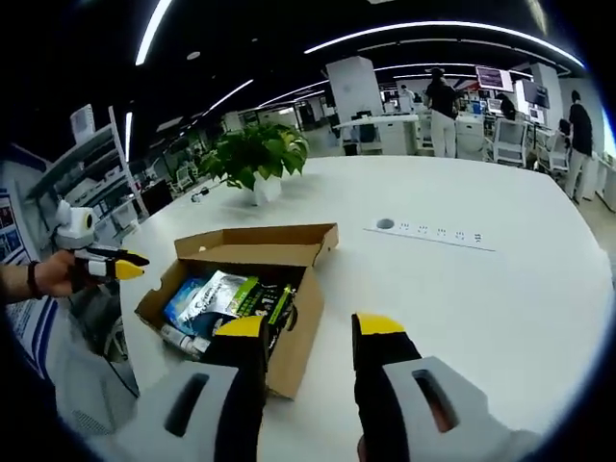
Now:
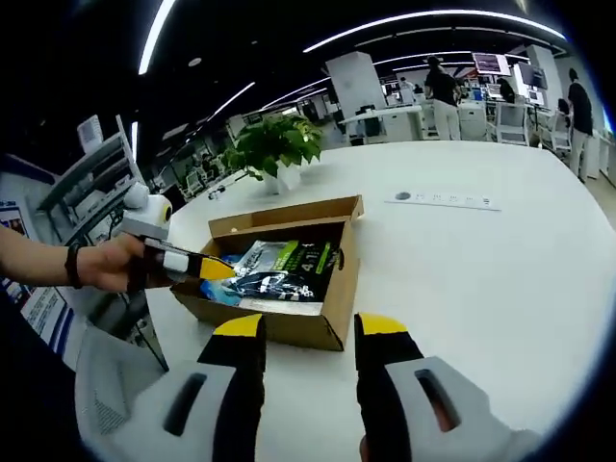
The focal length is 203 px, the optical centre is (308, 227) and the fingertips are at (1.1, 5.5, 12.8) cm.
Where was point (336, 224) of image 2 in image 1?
[296, 268]
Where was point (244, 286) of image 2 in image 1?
[198, 325]
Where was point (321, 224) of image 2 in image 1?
[282, 266]
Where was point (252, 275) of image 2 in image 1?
[207, 314]
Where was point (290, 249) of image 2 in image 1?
[247, 288]
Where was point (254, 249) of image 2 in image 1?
[213, 282]
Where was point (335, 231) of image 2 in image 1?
[295, 274]
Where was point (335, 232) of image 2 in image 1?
[295, 276]
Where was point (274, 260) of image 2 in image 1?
[230, 299]
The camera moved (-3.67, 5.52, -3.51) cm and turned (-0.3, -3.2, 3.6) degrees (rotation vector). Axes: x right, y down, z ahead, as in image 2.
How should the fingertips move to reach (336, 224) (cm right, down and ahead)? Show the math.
In image 1: (296, 268)
Lens distortion: small
Corrected for the turn = (296, 268) rotated by (0.3, 3.2, -3.6) degrees = (310, 267)
Parallax in y = 267 - 224 = 43 px
Pixels from centre = 267 - 227 = 40 px
Depth = (focal length * move down - pixels from centre * move ahead) / parallax = (203 * 5.52 - 40 * (-3.51)) / 43 = (1120.56 - (-140.4)) / 43 = 1260.96 / 43 = 29.3 cm
Right of the camera = (x - centre x) * depth / focal length = (336 - 308) * 29.3 / 203 = 4.0 cm
Down from the camera = (y - centre y) * depth / focal length = (224 - 227) * 29.3 / 203 = -0.4 cm
From the fingertips = (right, down, depth) - fingertips = (4.0, -0.4, 29.3) - (1.1, 5.5, 12.8) = (2.9, -5.9, 16.5) cm
Would closing now pinch that exact spot? no
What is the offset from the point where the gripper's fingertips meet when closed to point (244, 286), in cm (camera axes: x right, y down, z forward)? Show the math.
In image 1: (198, 325)
Lens distortion: too large to triangulate
Estimated depth ≈ 26.1 cm
Right of the camera ≈ -8.8 cm
Down from the camera ≈ 8.1 cm
From the fingertips = (right, down, depth) - fingertips = (-8.8, 8.1, 26.1) - (1.1, 5.5, 12.8) = (-9.9, 2.6, 13.3) cm
Would closing now pinch that exact spot? no
